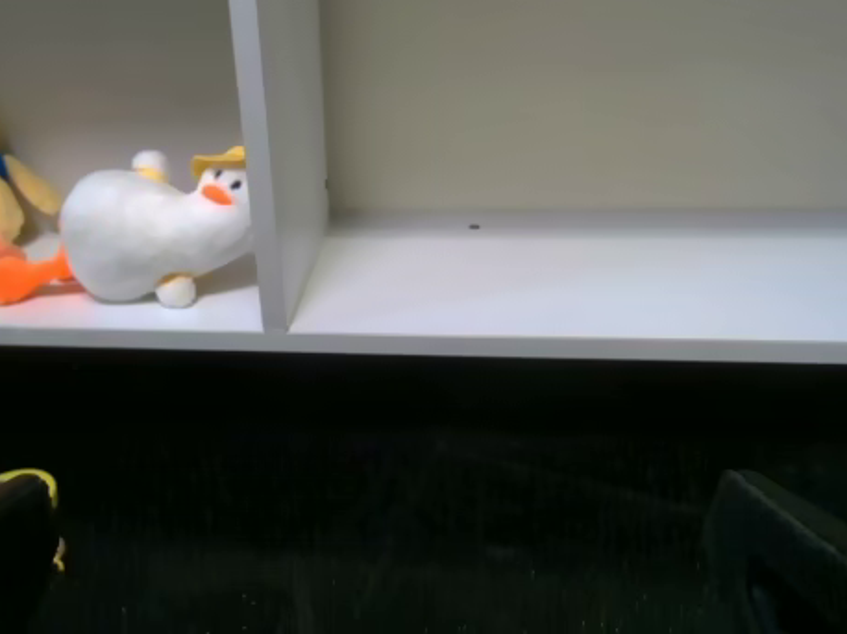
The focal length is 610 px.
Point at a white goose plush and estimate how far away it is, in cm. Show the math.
Location: (150, 235)
Edge pixels: (111, 171), (119, 300)
Apparent size = sqrt((119 - 111)**2 + (300 - 171)**2) = 129 px
Real size ~ 7.4 cm
Distance = focal length * real size / apparent size = 610 * 7.4 / 129 = 35.0 cm
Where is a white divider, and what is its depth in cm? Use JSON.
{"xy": [278, 187], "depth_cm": 30.0}
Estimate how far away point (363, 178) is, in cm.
48.2
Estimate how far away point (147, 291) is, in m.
0.353
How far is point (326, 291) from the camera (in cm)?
36.6
